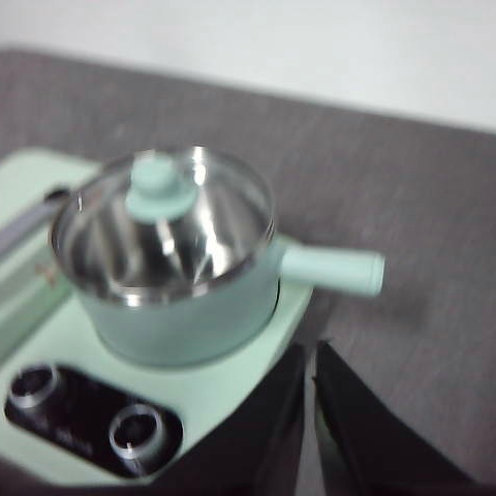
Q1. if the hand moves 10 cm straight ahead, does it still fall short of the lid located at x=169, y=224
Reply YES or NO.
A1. YES

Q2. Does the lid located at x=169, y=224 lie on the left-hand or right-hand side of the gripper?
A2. Hmm, left.

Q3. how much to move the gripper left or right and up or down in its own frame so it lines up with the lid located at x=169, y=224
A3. The gripper should go 10.3 cm to the left and 3.8 cm down.

